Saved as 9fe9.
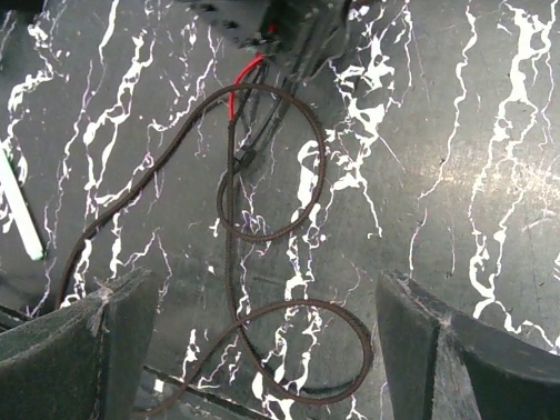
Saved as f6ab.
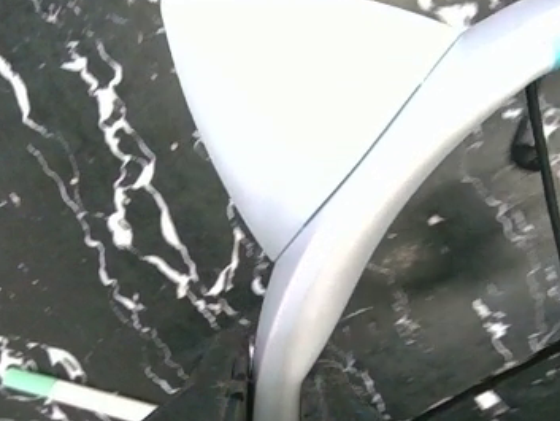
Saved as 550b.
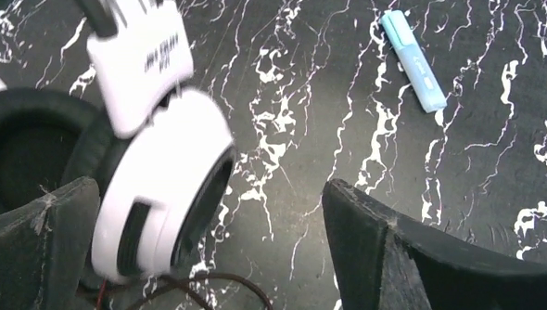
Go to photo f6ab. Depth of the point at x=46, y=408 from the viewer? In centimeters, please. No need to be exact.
41 centimeters
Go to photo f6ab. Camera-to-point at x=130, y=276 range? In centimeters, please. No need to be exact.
40 centimeters
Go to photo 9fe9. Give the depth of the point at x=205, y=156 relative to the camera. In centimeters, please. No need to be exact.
41 centimeters
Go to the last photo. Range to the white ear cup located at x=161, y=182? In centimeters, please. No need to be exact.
14 centimeters
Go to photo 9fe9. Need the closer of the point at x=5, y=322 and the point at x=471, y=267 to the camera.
the point at x=471, y=267
